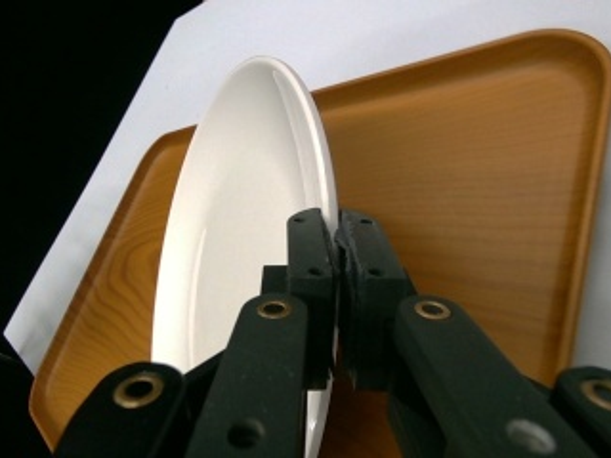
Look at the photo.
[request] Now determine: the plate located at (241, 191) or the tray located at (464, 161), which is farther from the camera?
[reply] The plate.
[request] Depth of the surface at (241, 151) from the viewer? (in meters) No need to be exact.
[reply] ~0.21 meters.
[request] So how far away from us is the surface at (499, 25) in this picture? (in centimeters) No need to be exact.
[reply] ~20 centimeters.
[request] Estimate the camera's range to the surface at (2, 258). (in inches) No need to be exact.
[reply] ~37 inches.
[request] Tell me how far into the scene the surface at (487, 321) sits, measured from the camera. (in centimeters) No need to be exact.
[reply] ~14 centimeters.
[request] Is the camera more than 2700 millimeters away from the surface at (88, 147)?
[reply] Nope.
